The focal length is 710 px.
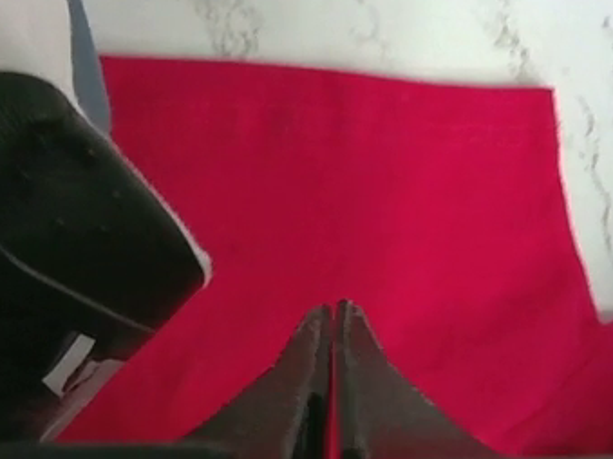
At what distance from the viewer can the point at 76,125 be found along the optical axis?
81mm

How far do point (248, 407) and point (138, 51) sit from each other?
14.5cm

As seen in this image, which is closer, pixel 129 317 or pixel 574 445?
pixel 129 317

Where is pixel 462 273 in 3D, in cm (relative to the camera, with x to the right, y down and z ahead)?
(5.6, 1.6, 25.2)

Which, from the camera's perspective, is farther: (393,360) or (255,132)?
(393,360)

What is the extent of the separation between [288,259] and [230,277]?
2.0 centimetres

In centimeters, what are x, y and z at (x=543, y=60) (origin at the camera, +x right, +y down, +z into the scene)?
(8.8, -6.3, 26.1)

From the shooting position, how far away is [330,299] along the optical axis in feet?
0.774

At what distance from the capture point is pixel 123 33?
0.208 meters

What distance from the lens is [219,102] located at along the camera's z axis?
218 mm

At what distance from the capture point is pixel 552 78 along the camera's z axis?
0.262 m

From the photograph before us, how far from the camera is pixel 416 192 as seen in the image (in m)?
0.244

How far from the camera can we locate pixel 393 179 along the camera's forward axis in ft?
0.789

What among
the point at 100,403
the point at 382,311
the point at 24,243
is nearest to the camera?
the point at 24,243

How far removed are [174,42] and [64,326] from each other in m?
0.142

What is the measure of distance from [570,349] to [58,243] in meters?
0.228

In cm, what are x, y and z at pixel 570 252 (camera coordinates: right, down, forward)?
(10.2, 0.9, 26.9)

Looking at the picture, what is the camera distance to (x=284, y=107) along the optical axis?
0.740ft

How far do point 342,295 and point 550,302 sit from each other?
0.277ft

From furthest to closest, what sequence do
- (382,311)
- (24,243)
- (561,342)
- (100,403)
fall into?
(561,342)
(382,311)
(100,403)
(24,243)

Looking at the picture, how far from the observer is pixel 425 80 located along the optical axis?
24.4 cm

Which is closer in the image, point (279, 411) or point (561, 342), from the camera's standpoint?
point (279, 411)

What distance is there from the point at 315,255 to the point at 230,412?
0.143 m
